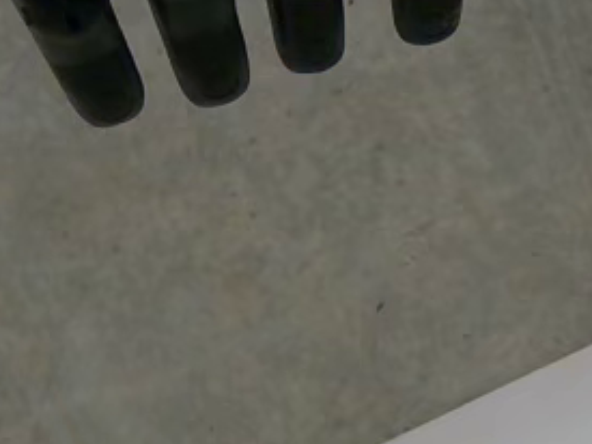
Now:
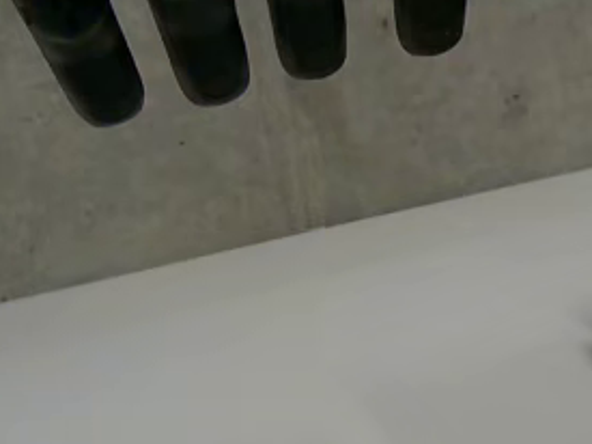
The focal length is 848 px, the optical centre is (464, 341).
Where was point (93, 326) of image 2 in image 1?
[515, 438]
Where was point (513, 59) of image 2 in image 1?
out of view
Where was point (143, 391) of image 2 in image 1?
out of view
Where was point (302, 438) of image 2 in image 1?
out of view
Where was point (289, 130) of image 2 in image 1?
out of view
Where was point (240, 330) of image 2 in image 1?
out of view
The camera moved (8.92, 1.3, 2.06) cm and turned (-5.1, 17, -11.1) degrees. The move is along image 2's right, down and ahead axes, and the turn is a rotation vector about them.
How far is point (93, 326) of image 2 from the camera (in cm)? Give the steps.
Match in image 1: (515, 438)
Lens distortion: small
With the camera's turn undone = (515, 438) rotated by (5.1, -17, 11.1) degrees = (248, 347)
Parallax in x = 248 - 93 = 155 px
Pixels from centre = 248 - 464 = -216 px
Depth = (focal length × move right - pixels from centre × move ahead) / parallax = (848 × 8.92 - (-216) × 2.06) / 155 = (7564.16 - (-444.96)) / 155 = 8009.12 / 155 = 51.7 cm
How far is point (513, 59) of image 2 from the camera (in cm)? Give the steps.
Match in image 1: out of view, so can't triangulate
Depth ≈ 74.3 cm
